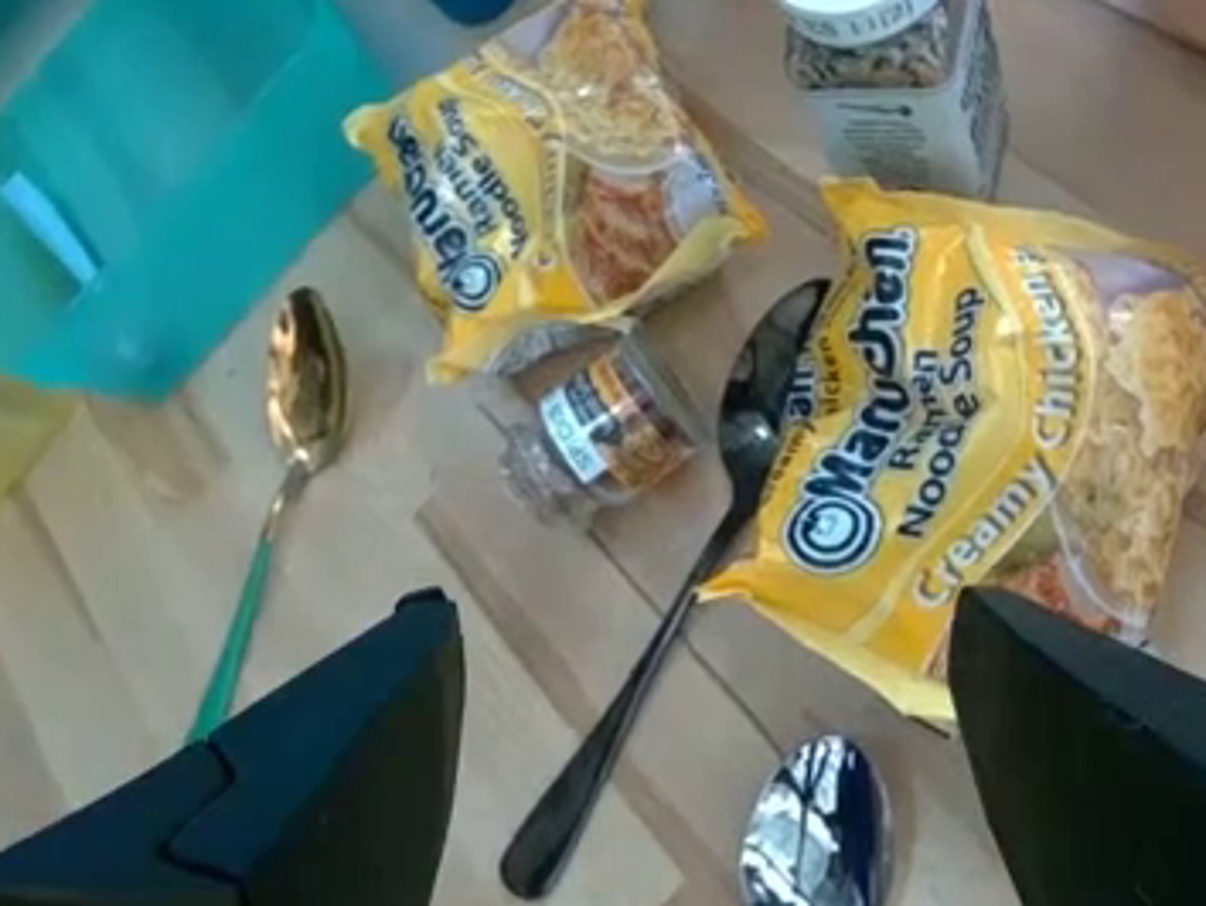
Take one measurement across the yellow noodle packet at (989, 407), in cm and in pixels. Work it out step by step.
Actual size ≈ 13.1 cm
Edge pixels: (899, 707), (1048, 215)
Size in pixels = √((1048 - 899)² + (707 - 215)²) = 514 px
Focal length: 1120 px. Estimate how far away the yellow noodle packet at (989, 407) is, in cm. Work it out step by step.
Distance = focal length × actual size / size in pixels = 1120 × 13.1 / 514 = 28.5 cm
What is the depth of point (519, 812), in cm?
34.3
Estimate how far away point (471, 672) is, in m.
0.363
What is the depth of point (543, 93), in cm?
36.2
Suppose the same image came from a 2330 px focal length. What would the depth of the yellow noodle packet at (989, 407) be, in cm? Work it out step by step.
Distance = focal length × actual size / size in pixels = 2330 × 13.1 / 514 = 59.4 cm
